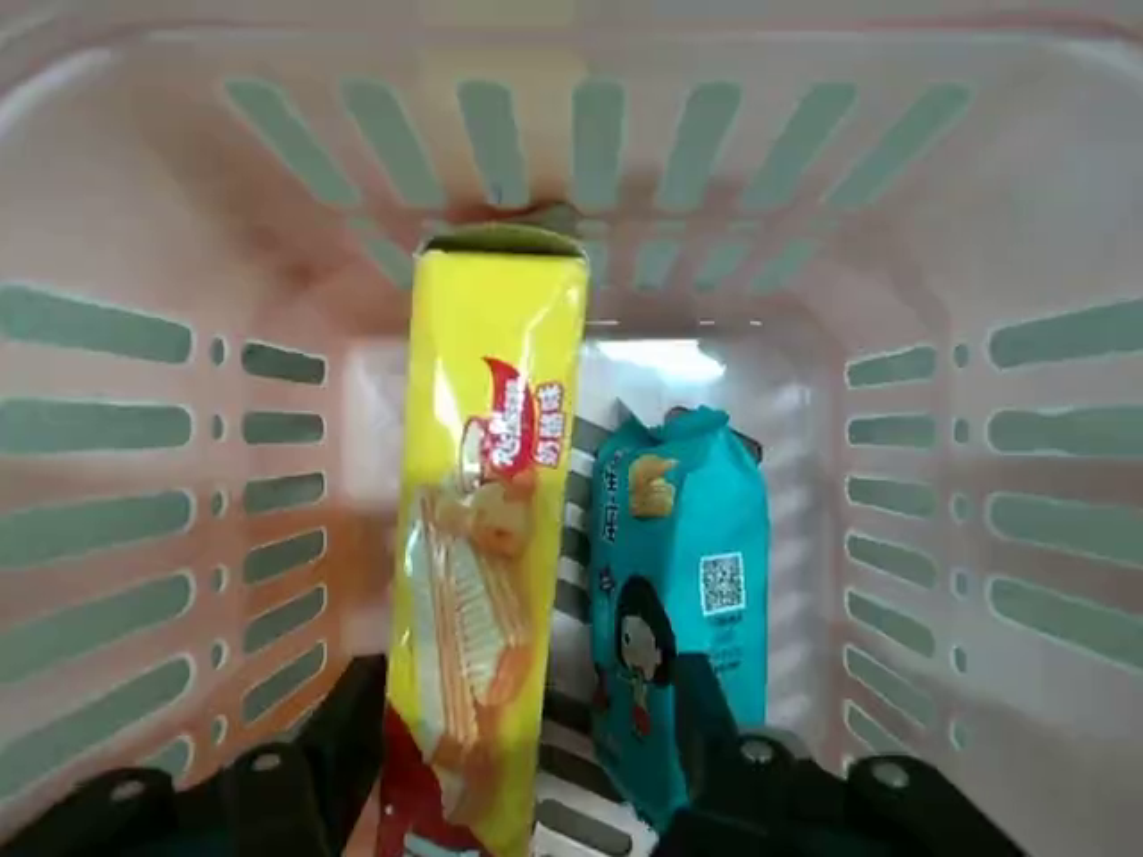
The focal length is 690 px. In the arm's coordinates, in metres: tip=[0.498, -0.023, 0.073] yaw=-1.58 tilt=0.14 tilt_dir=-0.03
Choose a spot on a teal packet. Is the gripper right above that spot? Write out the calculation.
Teal packet: at (681, 518)
Spot straight below the gripper: (536, 673)
Error right in the image ≈ 0.036 m
Error up in the image ≈ 0.033 m
Image right, in the arm's axes = (cos(yaw), sin(yaw)) = (cos(-1.58), sin(-1.58)) = (-0.009, -1.000)
Image up, in the arm's axes = (-sin(yaw), cos(yaw)) = (1.000, -0.009)
Move = error right * image right + error up * image up = 0.036 * (-0.009, -1.000) + 0.033 * (1.000, -0.009) = (0.033, -0.036) m
Goal = tip + move = (0.498, -0.023) + (0.033, -0.036) = (0.531, -0.059) m
Distance to move = sqrt(0.033^2 + (-0.036)^2) = 0.049 m
Lined up (within 0.02 m)? 0.049 >= 0.02, so no
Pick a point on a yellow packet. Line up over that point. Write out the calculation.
Yellow packet: at (502, 290)
Spot straight below the gripper: (536, 673)
Error right in the image ≈ -0.004 m
Error up in the image ≈ 0.080 m
Image right, in the arm's axes = (cos(yaw), sin(yaw)) = (cos(-1.58), sin(-1.58)) = (-0.009, -1.000)
Image up, in the arm's axes = (-sin(yaw), cos(yaw)) = (1.000, -0.009)
Move = error right * image right + error up * image up = -0.004 * (-0.009, -1.000) + 0.080 * (1.000, -0.009) = (0.080, 0.003) m
Goal = tip + move = (0.498, -0.023) + (0.080, 0.003) = (0.578, -0.020) m
Distance to move = sqrt(0.080^2 + 0.003^2) = 0.080 m
Already lined up (within 0.02 m)? 0.080 >= 0.02, so no
